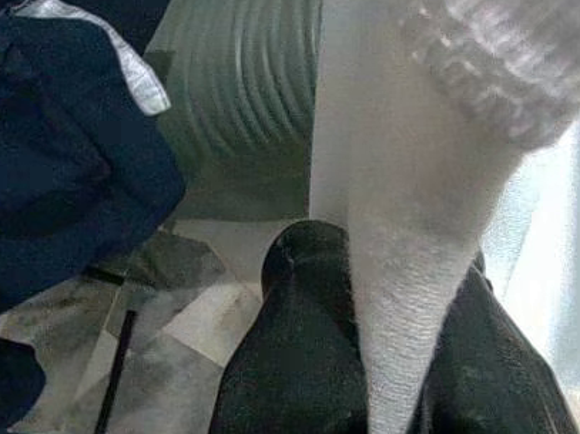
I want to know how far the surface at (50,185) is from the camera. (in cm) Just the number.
38.6
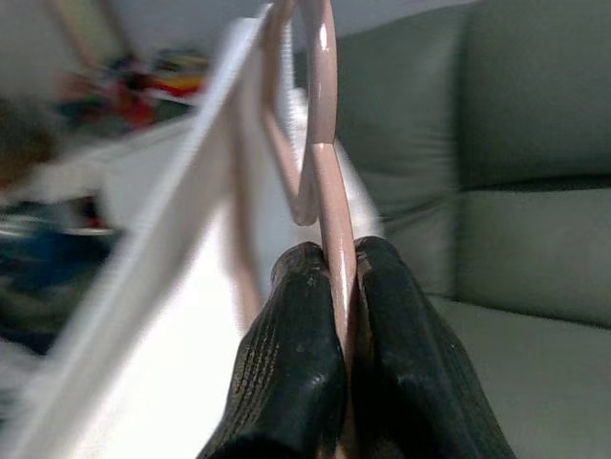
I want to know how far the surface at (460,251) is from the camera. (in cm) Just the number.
81.0
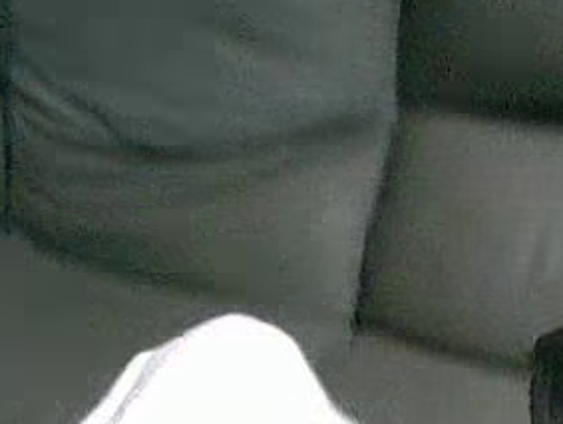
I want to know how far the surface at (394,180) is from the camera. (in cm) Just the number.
83.2
